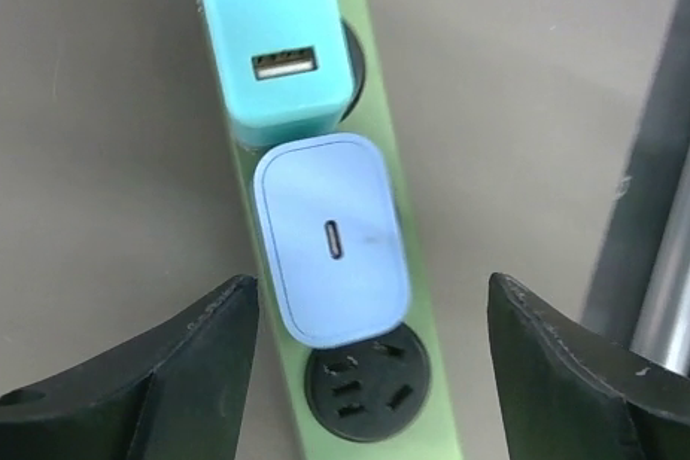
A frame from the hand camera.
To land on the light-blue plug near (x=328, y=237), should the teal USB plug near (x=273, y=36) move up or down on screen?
down

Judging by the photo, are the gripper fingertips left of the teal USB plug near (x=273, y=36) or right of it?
right

